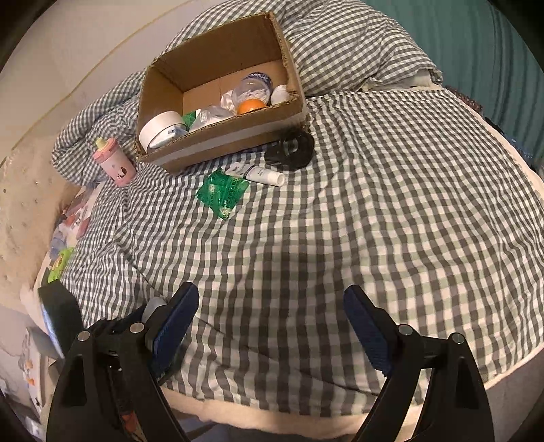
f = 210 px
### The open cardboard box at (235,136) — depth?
11.2 in

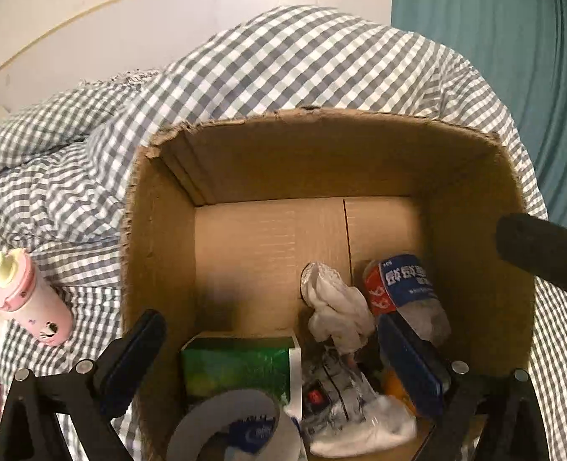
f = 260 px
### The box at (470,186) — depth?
7.4 in

